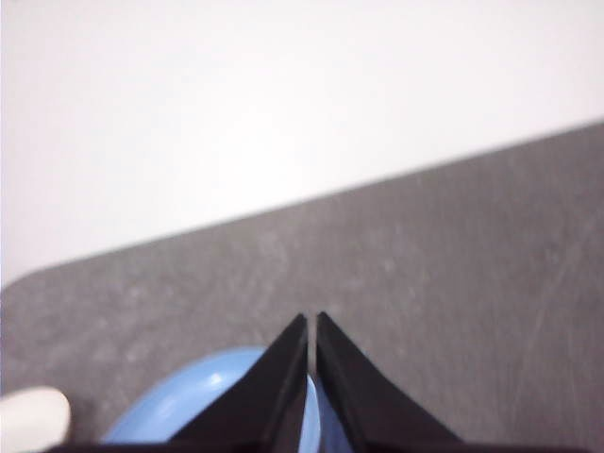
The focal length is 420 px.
Input: Looking at this photo, what's the depth of the spot at pixel <244, 429>?
Output: around 6.9 cm
Input: How far does the spot at pixel <97, 253> lie from the point of view of this shot?
Output: around 88.0 cm
Input: What's the length of the vector from the spot at pixel <357, 193> to the spot at pixel <244, 429>?
Output: around 68.5 cm
Input: Between the spot at pixel <494, 437> and the spot at pixel <510, 53>, which is nearer the lens?
Output: the spot at pixel <494, 437>
Input: Camera distance of the spot at pixel <549, 281>?
Output: around 39.6 cm
Input: Could you estimate how far the spot at pixel <32, 268> is from the camera?
Output: around 91.2 cm
Input: Camera-to-spot at pixel <357, 193> range?
Output: around 74.2 cm
